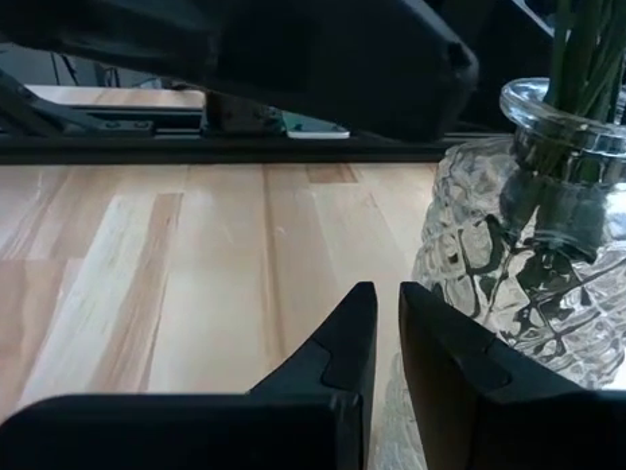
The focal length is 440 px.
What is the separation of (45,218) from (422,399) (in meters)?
0.268

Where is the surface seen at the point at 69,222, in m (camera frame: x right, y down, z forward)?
(-0.144, -0.007, 0.274)

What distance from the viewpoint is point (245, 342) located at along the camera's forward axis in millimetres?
202

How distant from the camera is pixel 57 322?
20.8 cm

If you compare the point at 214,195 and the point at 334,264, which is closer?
the point at 334,264

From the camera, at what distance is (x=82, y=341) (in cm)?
19.9

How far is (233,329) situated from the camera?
0.209m

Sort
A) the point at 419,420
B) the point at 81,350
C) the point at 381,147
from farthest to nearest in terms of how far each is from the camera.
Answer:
1. the point at 381,147
2. the point at 81,350
3. the point at 419,420

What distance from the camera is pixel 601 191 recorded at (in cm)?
9.4

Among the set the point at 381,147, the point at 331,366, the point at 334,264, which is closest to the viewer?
the point at 331,366

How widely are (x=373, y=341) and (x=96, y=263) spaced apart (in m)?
0.209

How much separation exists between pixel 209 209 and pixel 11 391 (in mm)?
148

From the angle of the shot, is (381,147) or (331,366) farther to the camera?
(381,147)

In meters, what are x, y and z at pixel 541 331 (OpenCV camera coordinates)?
(0.055, 0.023, 0.100)

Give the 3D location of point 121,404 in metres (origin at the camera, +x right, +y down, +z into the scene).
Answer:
(-0.015, 0.014, 0.037)

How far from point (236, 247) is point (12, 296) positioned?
0.108 meters

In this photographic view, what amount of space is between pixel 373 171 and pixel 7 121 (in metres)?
0.260

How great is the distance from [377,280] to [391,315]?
27 mm

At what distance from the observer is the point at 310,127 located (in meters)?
0.359

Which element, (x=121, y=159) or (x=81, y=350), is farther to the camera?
(x=121, y=159)

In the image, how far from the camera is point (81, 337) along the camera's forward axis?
0.201 meters

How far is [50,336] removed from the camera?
0.202 metres

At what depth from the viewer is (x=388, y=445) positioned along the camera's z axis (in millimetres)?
161
